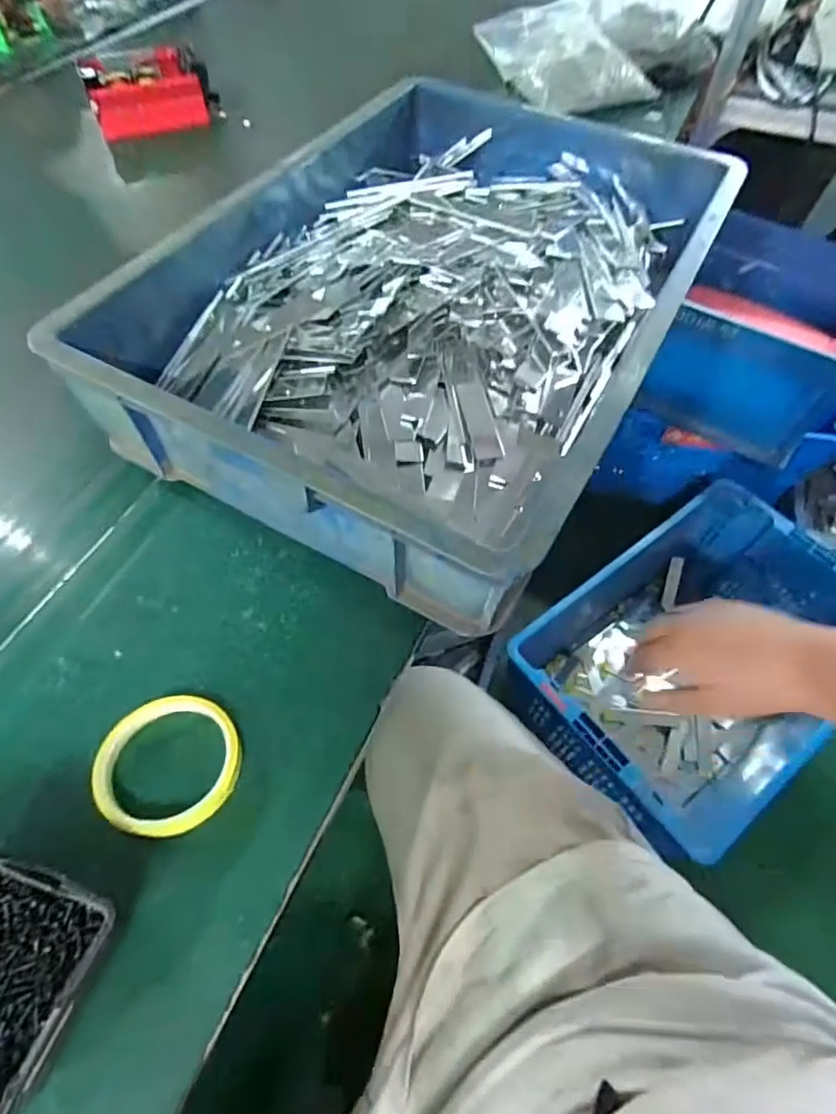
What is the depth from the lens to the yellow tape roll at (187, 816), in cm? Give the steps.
Edge pixels: (92, 764), (241, 764)
Real size across the view ≈ 10.1 cm
Size in pixels = 241 − 92 = 149 px
Focal length ≈ 560 px
Distance from the camera = focal length × real size / size in pixels = 560 × 10.1 / 149 = 38.0 cm
